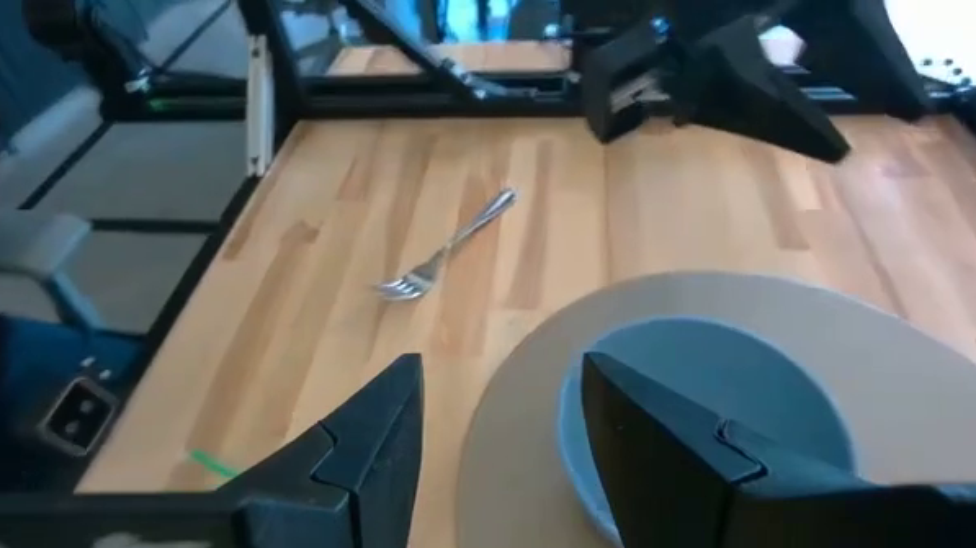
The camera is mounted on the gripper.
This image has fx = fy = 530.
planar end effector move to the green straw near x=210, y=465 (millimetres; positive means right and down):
-188, 188
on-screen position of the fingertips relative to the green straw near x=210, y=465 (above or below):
above
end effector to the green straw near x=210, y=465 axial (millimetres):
206
